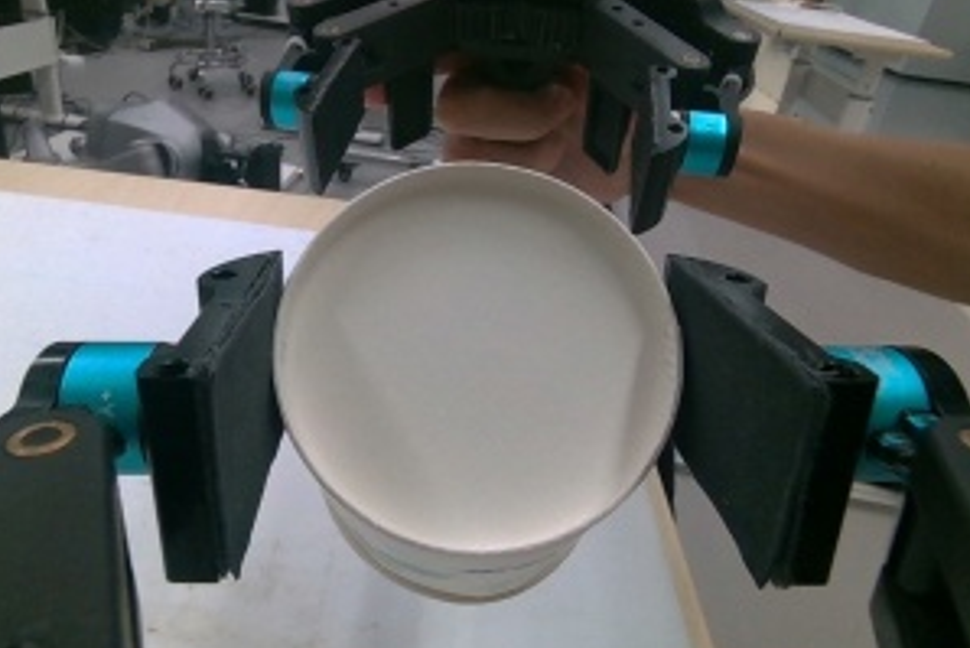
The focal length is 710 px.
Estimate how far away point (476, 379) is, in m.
0.08
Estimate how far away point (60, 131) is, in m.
2.34
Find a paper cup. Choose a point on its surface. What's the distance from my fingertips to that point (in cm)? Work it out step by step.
Where the fingertips would meet: at (470, 346), depth ~ 11.4 cm
Paper cup: at (480, 330), depth ~ 8.5 cm
Forward = object depth - fingertip depth = 8.5 - 11.4 = -2.9 cm
Right of the fingertips ~ -0.1 cm
Down from the fingertips ~ -0.4 cm
Total distance = sqrt(forward**2 + right**2 + down**2) = sqrt((-2.9)**2 + (-0.1)**2 + (-0.4)**2) = 2.9 cm
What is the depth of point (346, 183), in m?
2.35
